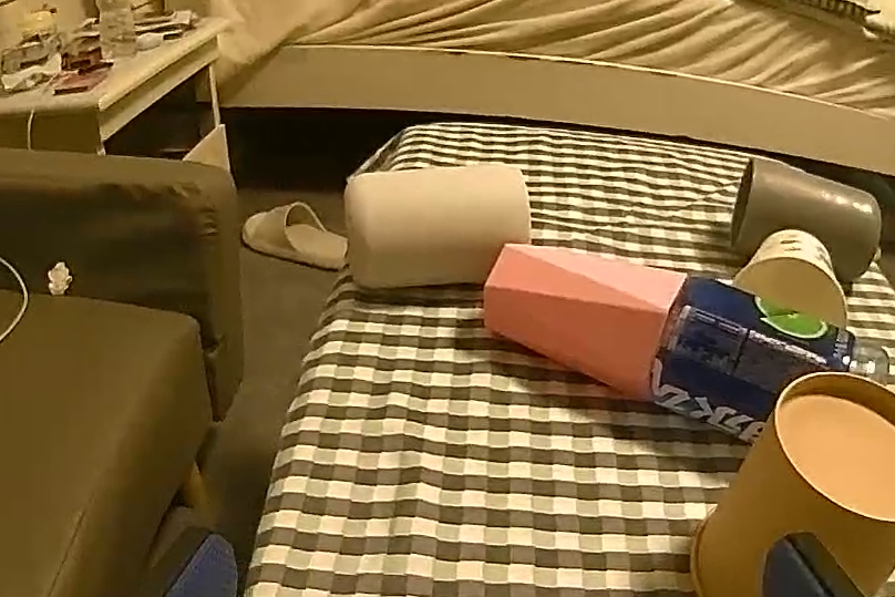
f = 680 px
The real width of the white roll at (414, 226) is roughly 0.066 m.
The overall length of the white roll at (414, 226) works out to 0.100 m.
The 3D distance between the brown paper cup at (833, 476) and the grey cylinder at (778, 196) comes to 0.268 m.
